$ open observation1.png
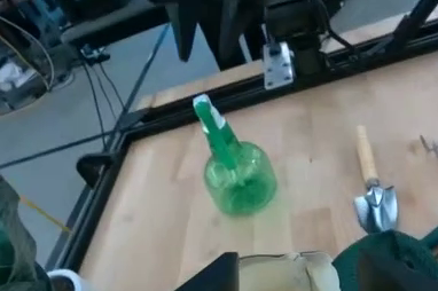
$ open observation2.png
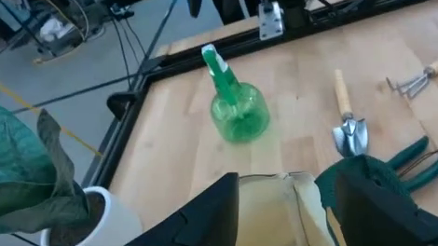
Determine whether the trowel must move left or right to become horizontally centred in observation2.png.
left
